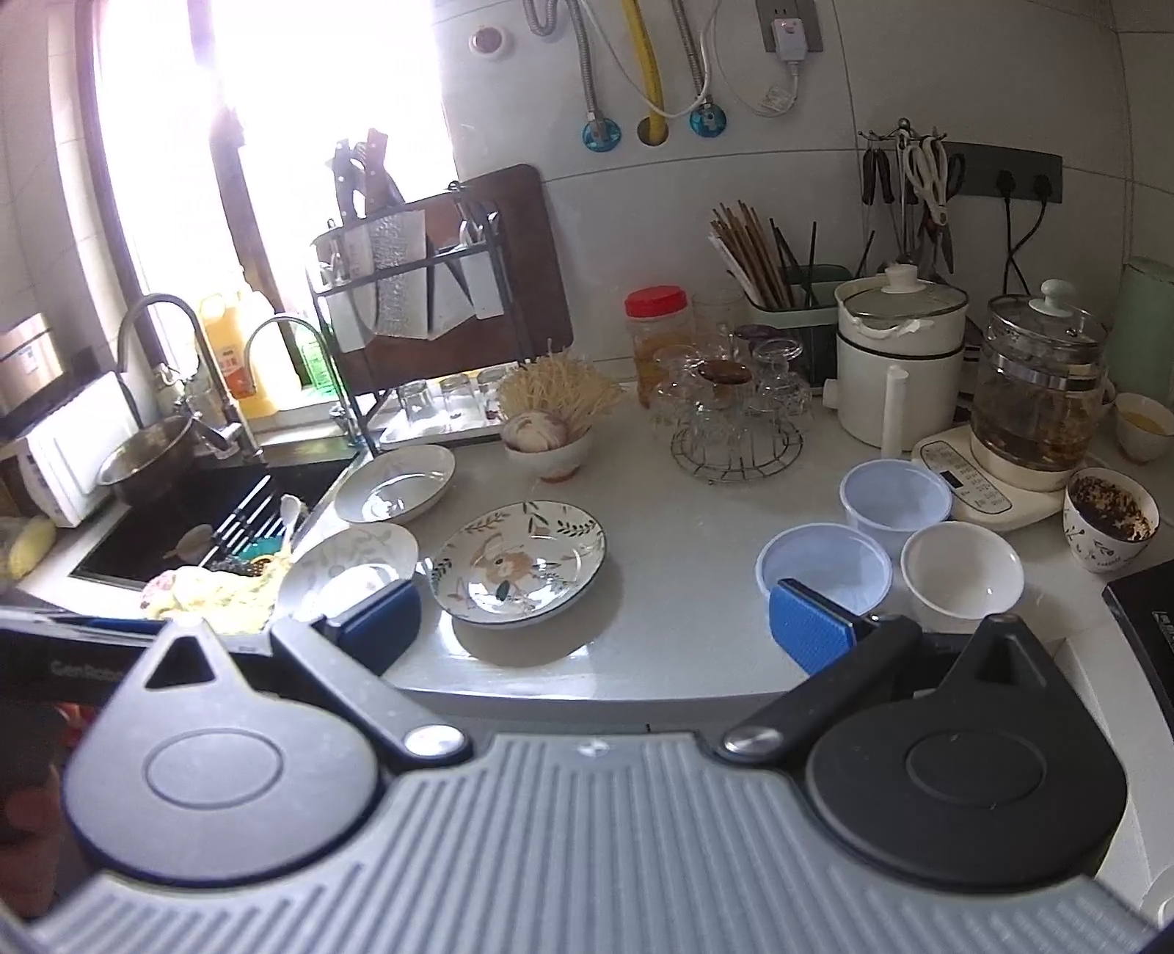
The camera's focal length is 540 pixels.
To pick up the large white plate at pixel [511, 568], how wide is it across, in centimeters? Probably around 18.2 centimeters.
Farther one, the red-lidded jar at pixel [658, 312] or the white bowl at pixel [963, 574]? My answer is the red-lidded jar.
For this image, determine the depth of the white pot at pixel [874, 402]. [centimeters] Estimated at 58.3 centimeters.
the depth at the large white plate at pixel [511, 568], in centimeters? 55.3 centimeters from the camera.
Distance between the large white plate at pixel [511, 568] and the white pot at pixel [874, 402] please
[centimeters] 45.6 centimeters or so.
